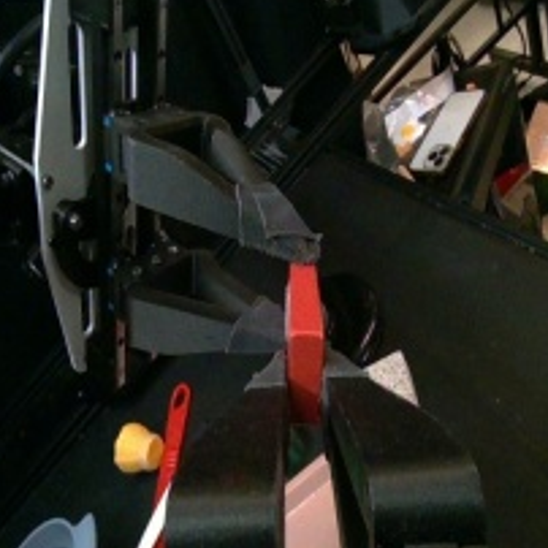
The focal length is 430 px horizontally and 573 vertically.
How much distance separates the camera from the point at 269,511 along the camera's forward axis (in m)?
0.069

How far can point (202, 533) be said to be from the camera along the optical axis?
0.226 ft

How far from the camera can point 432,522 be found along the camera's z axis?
0.226ft

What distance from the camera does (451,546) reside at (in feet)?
0.226

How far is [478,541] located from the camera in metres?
0.069

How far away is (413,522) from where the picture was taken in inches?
2.71
